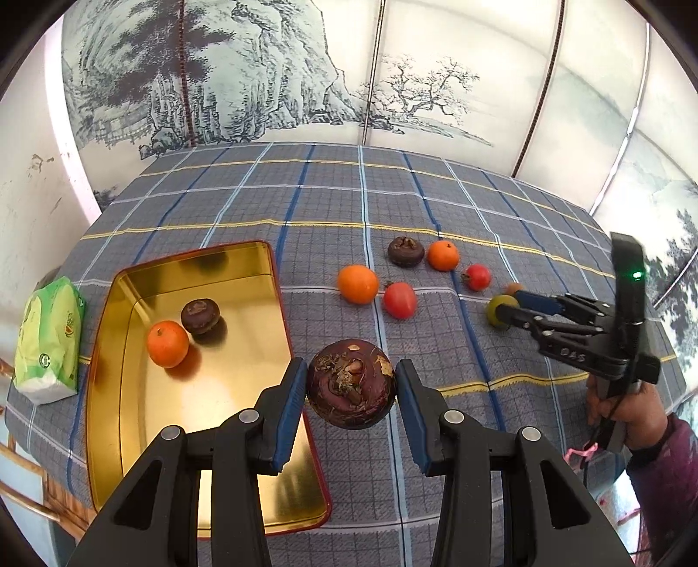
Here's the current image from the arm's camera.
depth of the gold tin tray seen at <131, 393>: 6.8 in.
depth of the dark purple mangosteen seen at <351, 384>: 4.1 in.
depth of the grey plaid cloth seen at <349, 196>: 15.5 in.
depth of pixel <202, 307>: 8.5 in.
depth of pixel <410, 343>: 9.6 in.
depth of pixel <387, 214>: 14.7 in.
